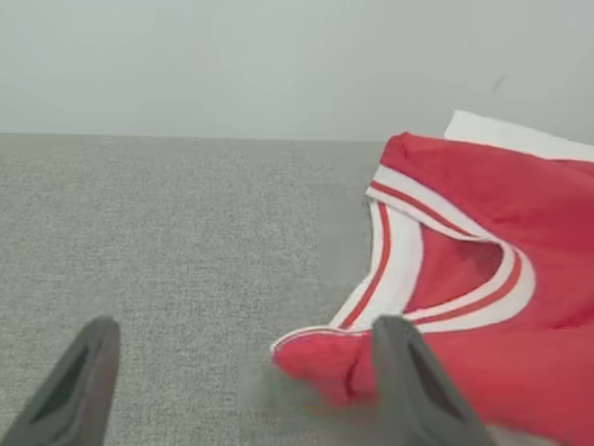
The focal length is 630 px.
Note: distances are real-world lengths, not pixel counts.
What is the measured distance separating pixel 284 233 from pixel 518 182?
0.382 ft

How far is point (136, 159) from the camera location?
37.8 centimetres

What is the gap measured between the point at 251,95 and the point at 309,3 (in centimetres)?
9.0

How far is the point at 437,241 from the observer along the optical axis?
12.05 inches

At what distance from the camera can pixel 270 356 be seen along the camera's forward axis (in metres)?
0.221

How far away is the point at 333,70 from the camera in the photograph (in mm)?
590

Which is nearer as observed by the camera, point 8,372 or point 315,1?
point 8,372

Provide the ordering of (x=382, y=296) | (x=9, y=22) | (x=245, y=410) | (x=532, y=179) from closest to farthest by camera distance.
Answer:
(x=245, y=410) → (x=382, y=296) → (x=532, y=179) → (x=9, y=22)

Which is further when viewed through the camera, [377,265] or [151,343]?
[377,265]

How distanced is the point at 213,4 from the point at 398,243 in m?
0.341

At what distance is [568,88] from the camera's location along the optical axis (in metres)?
0.622

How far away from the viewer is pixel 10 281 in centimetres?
25.2

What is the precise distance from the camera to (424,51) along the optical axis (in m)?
0.592

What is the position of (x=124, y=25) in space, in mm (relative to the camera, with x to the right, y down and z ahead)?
(-147, -168, 551)

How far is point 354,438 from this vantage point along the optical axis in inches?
7.62

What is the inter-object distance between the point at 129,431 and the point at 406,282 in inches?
5.38

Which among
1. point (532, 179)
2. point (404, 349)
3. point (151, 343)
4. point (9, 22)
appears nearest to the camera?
point (404, 349)

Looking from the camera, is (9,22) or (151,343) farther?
(9,22)

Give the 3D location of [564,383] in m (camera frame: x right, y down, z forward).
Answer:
(0.078, 0.047, 0.183)

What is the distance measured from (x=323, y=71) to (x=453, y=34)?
0.384 ft

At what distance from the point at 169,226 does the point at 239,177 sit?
7.1 cm

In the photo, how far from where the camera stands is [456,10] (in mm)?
580

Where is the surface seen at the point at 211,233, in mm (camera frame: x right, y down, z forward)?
(-40, 5, 294)
